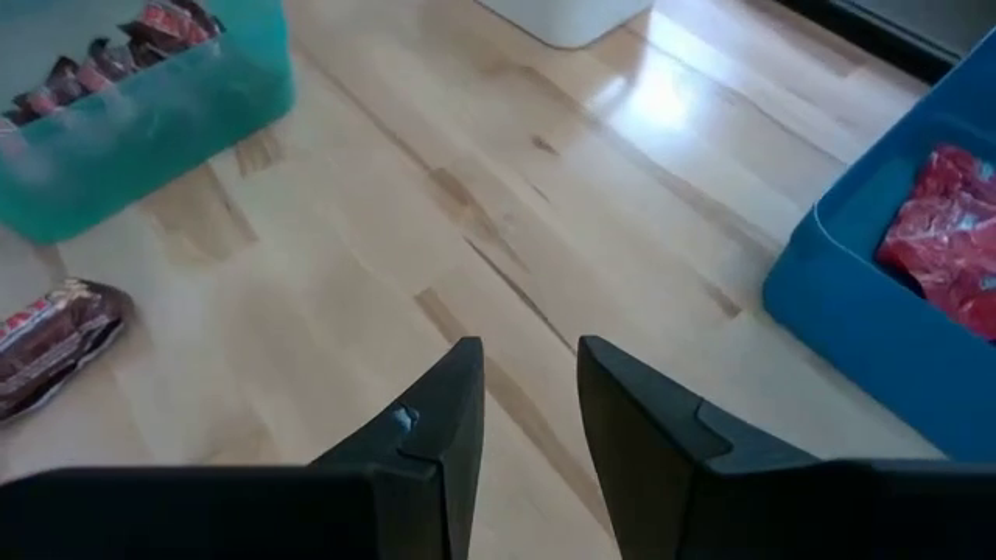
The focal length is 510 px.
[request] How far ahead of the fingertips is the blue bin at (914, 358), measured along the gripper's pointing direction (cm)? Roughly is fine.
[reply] 9
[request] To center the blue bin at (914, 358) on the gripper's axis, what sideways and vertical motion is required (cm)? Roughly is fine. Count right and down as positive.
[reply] +16, +5
